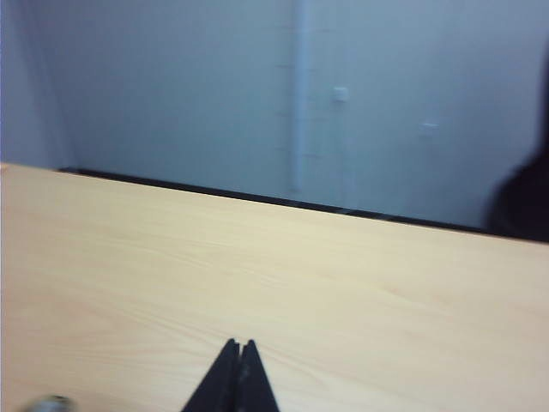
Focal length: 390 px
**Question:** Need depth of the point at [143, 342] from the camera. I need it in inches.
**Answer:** about 20.5 in

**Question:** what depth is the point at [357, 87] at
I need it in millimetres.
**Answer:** about 2010 mm

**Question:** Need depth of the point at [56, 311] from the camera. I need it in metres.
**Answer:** about 0.572 m

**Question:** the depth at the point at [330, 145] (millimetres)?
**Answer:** about 2222 mm

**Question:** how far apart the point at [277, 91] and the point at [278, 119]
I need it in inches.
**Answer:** about 6.3 in

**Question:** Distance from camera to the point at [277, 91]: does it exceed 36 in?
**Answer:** yes

